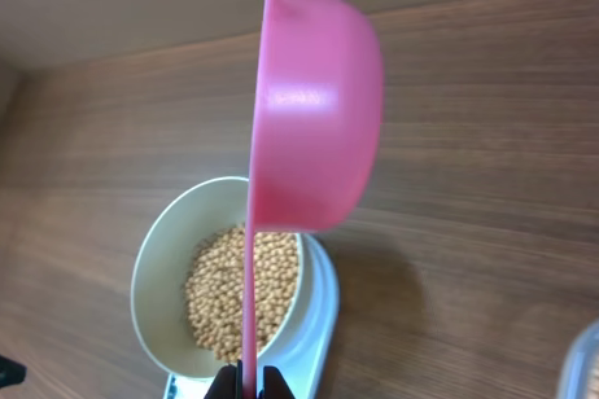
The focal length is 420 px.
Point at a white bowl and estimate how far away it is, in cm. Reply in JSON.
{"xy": [208, 209], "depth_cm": 39.6}
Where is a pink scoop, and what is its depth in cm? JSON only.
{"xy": [317, 122], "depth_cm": 10.8}
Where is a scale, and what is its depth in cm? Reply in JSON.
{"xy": [300, 360], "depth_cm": 35.7}
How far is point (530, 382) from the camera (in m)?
0.29
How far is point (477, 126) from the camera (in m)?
0.36
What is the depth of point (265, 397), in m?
0.08
